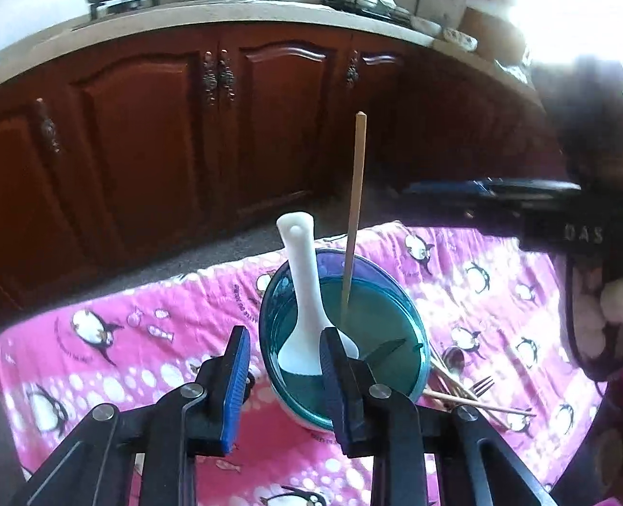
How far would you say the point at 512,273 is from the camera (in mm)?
431

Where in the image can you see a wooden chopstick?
(354,202)

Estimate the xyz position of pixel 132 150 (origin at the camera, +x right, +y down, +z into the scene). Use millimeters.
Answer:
(-433, -259, 601)

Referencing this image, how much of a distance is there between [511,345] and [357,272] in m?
0.302

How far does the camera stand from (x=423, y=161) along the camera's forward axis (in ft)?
3.664

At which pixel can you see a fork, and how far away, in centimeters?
(482,384), 29.9 centimeters

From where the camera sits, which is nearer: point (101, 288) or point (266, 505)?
point (266, 505)

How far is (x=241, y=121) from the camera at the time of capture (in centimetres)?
73.5

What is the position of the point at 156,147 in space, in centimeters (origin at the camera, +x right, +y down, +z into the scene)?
(-38.1, -27.2, 63.7)

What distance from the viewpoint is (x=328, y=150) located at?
1.011 m

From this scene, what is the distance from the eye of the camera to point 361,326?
220mm

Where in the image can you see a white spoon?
(300, 264)

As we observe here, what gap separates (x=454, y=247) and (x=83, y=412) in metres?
0.494

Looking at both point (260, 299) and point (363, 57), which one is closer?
point (260, 299)

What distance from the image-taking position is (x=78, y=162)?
522 mm

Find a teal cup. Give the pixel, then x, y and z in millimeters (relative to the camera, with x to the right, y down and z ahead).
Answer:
(398,298), at (67, 34, 220)

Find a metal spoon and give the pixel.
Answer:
[455, 357]

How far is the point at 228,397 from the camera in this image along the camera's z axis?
77mm

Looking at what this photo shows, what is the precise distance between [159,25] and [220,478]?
73.8 cm

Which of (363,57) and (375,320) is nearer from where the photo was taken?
(375,320)

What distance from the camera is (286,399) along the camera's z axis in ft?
0.533

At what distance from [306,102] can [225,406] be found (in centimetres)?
88.3

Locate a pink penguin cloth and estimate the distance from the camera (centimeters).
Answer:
[133,336], 23.0 centimeters
